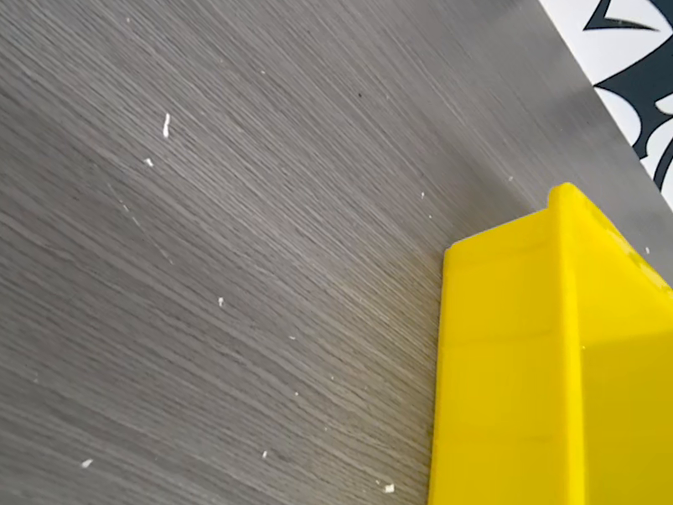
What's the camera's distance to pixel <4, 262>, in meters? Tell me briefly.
The distance from the camera to pixel <4, 262> is 0.163 m.
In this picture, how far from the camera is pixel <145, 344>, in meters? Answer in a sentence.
Seen from the camera, pixel <145, 344> lies at a depth of 0.189 m.
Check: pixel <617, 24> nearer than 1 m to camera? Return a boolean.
true
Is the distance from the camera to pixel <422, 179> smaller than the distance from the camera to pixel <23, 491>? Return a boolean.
false
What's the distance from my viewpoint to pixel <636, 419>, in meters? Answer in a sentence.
The distance between the camera and pixel <636, 419> comes out to 0.360 m.
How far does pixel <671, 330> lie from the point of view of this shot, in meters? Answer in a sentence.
From where the picture was taken, pixel <671, 330> is about 0.369 m away.
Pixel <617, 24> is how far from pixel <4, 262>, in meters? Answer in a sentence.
A straight line from pixel <4, 262> to pixel <617, 24> would be 0.620 m long.
